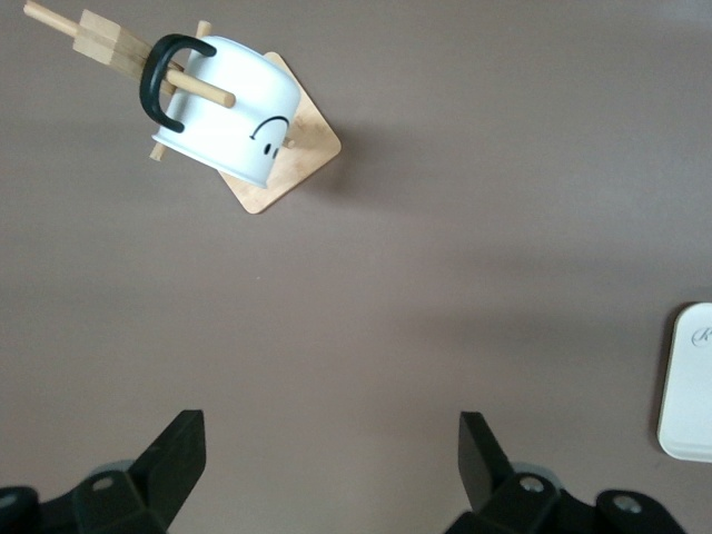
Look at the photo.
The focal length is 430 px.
[request] What's the grasp width for the cup at 238,139, in mm? Just the number.
[reply] 107
